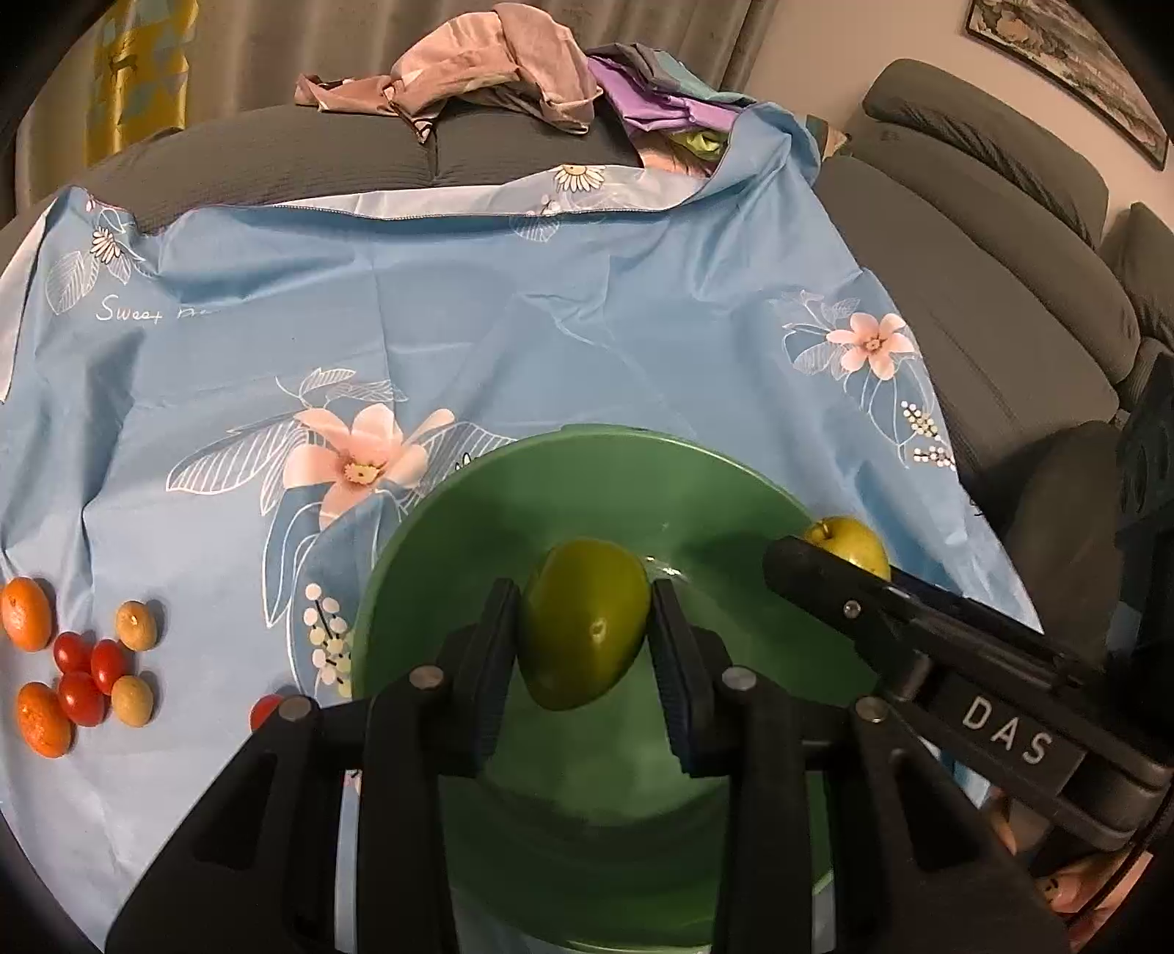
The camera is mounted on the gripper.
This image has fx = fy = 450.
Q: Please work out how wide the green fruit is. I need it in cm. Roughly is fine.
A: 3 centimeters.
Q: what is distance of the green bowl to the camera
I need it in cm. Roughly is fine.
A: 18 centimeters.
Q: Pick the nearer of the green fruit and the blue flowered cloth.
A: The green fruit.
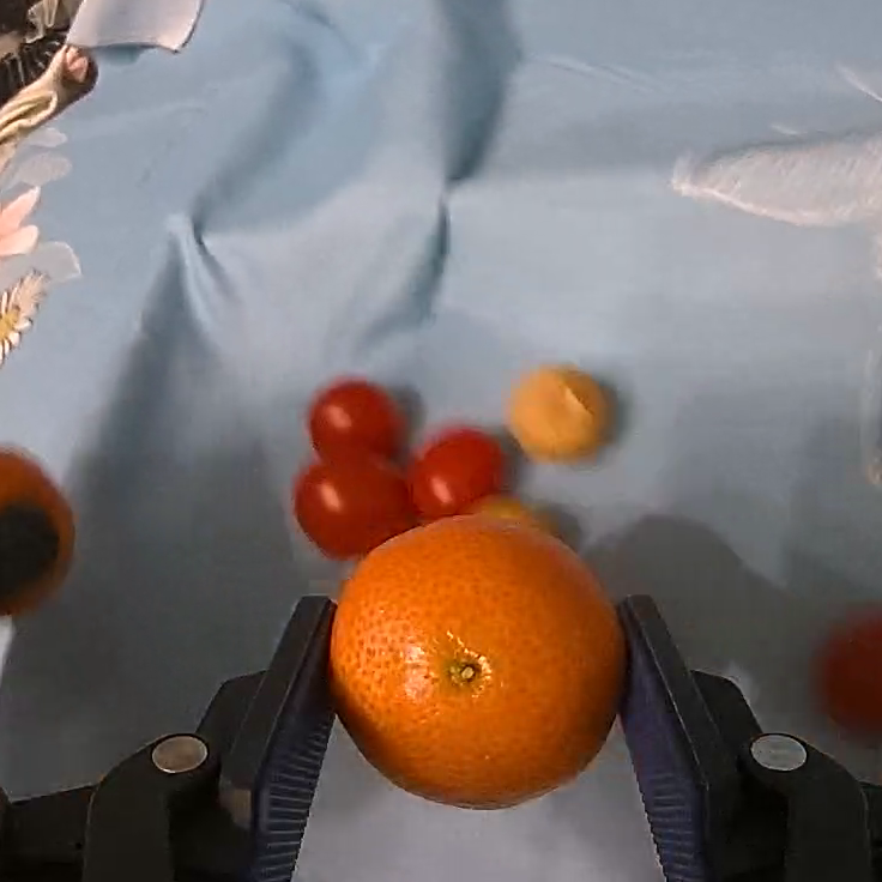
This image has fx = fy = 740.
Q: Please work out how wide the small yellow fruit is. I need it in cm. Roughly is fine.
A: 3 centimeters.
Q: what is distance of the small yellow fruit to the camera
I need it in cm. Roughly is fine.
A: 19 centimeters.
